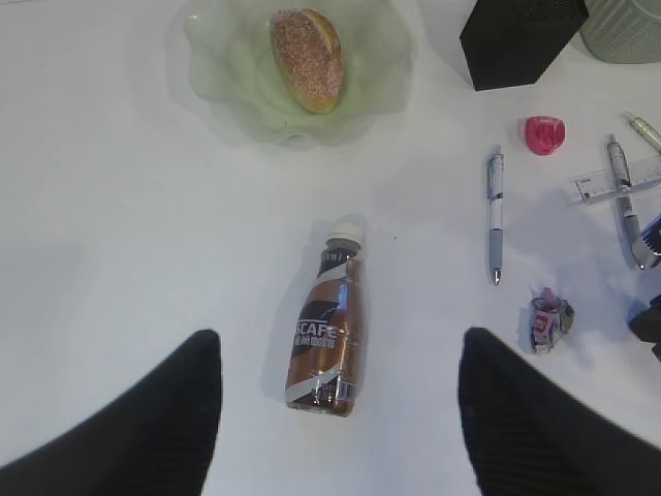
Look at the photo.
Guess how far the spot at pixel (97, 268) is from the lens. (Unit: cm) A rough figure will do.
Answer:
46 cm
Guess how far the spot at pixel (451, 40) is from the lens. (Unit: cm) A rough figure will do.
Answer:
58 cm
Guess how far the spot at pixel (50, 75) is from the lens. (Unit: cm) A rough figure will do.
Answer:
52 cm
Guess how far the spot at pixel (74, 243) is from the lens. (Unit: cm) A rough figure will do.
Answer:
47 cm
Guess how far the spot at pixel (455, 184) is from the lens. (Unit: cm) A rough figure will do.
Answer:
52 cm
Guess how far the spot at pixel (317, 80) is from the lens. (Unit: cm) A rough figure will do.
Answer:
49 cm
